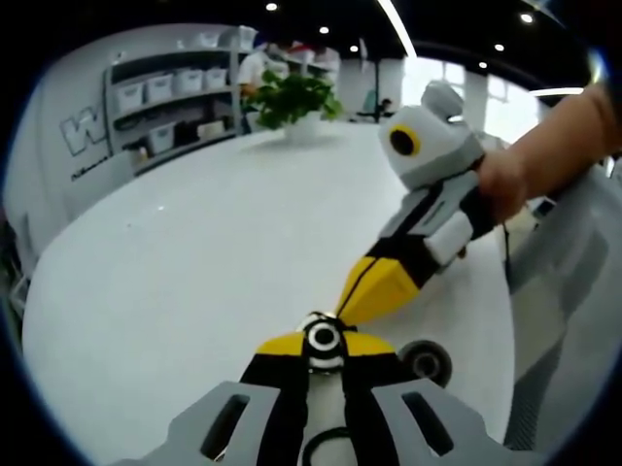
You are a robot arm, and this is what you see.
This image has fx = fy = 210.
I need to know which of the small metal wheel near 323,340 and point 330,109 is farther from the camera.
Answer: point 330,109
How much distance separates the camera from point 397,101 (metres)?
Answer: 3.699 metres
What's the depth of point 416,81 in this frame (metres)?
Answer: 3.200 metres
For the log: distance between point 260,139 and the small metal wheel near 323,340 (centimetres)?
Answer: 98.8 centimetres
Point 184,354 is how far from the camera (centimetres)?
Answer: 12.0 centimetres
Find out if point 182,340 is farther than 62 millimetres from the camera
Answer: yes
